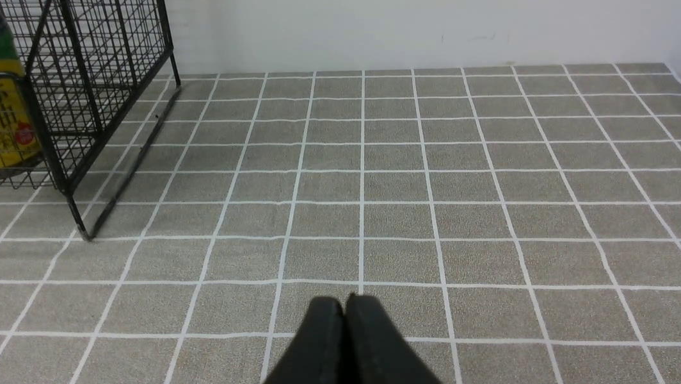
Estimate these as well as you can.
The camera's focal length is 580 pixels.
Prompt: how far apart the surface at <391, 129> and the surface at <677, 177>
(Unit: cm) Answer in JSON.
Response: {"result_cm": 21.2}

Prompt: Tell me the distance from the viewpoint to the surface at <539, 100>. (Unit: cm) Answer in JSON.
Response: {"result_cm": 52.3}

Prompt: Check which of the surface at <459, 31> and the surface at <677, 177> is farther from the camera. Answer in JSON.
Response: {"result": "surface at <459, 31>"}

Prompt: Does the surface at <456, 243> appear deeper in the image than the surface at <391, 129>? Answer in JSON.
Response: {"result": false}

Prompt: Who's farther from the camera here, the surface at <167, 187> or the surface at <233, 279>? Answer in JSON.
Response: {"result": "surface at <167, 187>"}

